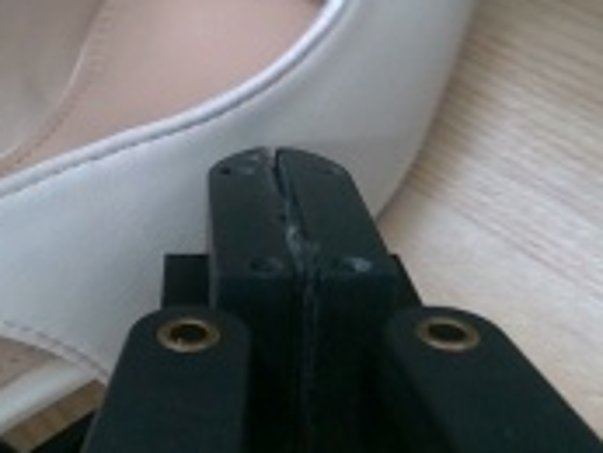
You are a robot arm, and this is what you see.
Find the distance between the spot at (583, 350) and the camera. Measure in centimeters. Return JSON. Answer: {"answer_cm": 12.1}
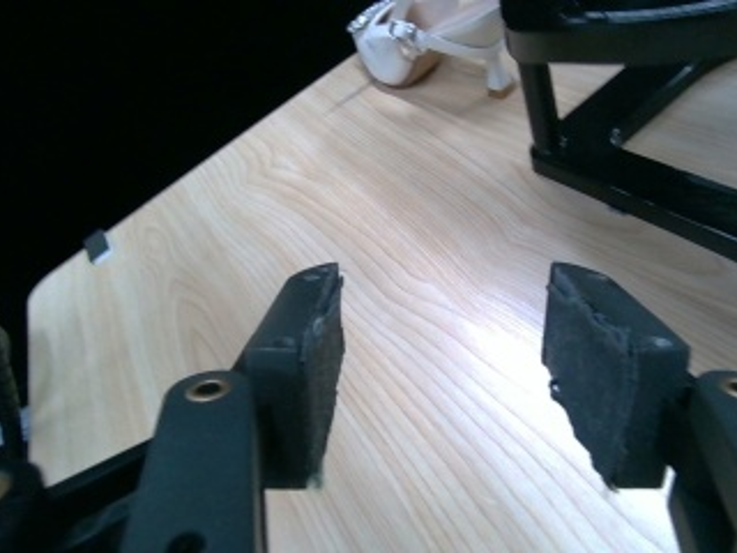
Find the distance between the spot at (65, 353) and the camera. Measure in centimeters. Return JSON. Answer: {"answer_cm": 39.2}
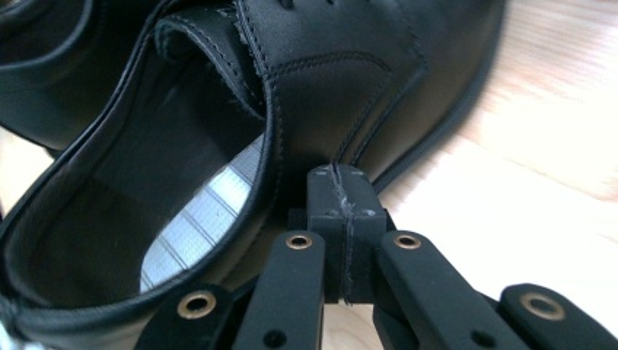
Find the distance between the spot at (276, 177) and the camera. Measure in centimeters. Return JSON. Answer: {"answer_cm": 9.3}
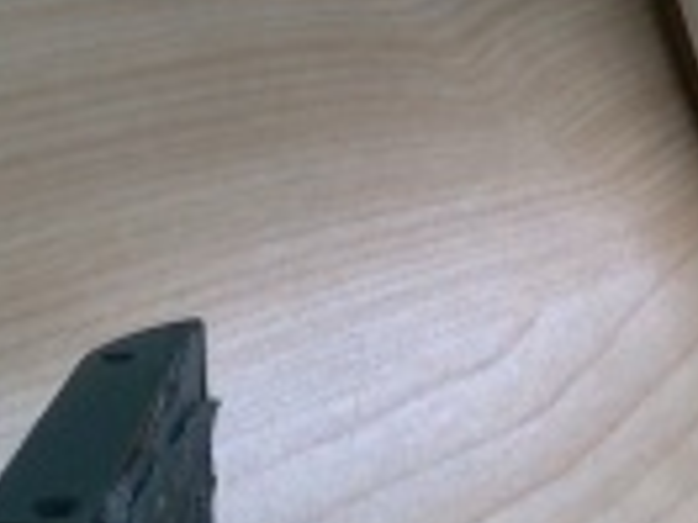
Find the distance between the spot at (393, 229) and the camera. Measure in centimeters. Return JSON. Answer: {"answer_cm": 17.0}
